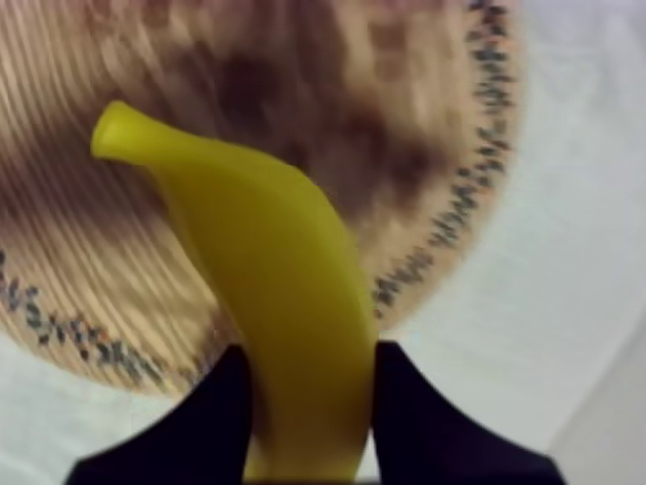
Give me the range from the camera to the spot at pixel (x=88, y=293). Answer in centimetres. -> 22.0 cm
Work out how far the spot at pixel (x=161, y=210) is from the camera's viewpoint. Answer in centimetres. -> 21.8 cm
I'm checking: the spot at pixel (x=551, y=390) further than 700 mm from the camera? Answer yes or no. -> no
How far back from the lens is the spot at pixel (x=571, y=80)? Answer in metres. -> 0.249 m
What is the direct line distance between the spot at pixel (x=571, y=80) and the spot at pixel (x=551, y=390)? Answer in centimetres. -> 24.4 cm
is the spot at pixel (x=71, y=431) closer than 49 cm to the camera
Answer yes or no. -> yes
